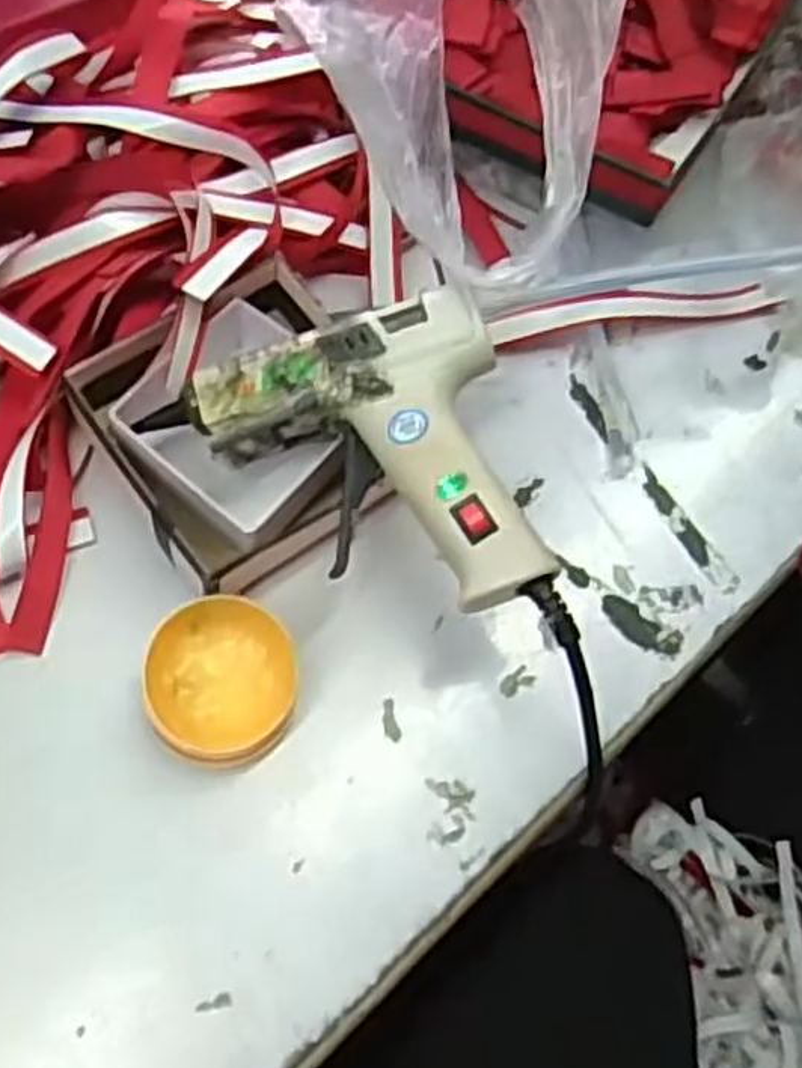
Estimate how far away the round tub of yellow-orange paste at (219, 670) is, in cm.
37.0
